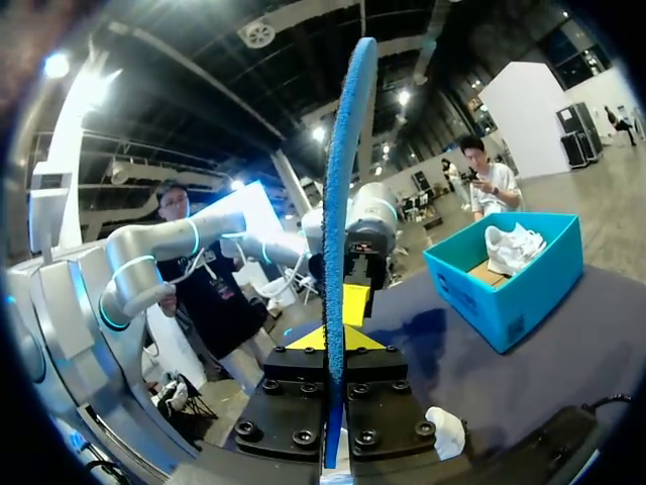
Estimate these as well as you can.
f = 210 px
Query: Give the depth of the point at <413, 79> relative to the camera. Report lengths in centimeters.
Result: Roughly 477.6 cm from the viewpoint.
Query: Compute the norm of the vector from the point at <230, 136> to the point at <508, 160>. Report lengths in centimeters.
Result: approx 807.3 cm
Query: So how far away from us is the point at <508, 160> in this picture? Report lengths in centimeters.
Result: About 438.2 cm from the camera.
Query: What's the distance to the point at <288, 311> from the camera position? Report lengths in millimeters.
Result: The camera is 4194 mm from the point at <288, 311>.
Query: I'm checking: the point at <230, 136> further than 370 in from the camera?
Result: Nope.
